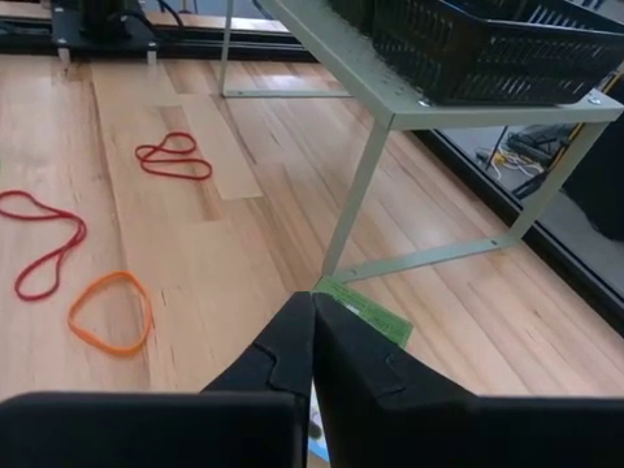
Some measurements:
<question>How far is the spot at pixel <411, 307> to the spot at pixel <321, 356>?
A) 278mm
B) 141mm</question>
<answer>A</answer>
<question>What's the distance to the spot at pixel <53, 117> from the camera position?
A) 416mm
B) 837mm</question>
<answer>A</answer>
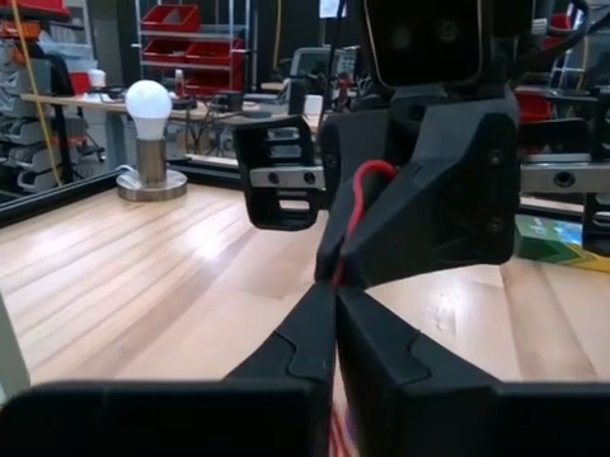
<question>How far is the spot at pixel <421, 363> to the spot at pixel <594, 60>?
A) 4372mm
B) 7810mm</question>
<answer>A</answer>
<question>What's the distance to the spot at pixel <544, 81> from the camera position?
A) 3621mm
B) 7967mm</question>
<answer>A</answer>
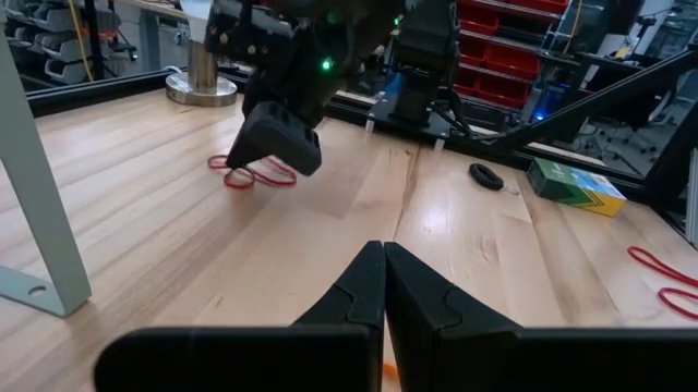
<question>How far is the spot at pixel <101, 325> to the spot at pixel <554, 181>?
A) 995mm
B) 1460mm
C) 463mm
D) 679mm</question>
<answer>C</answer>
<question>What's the distance to the spot at pixel <604, 23> from the camera position?
A) 3213mm
B) 2004mm</question>
<answer>A</answer>
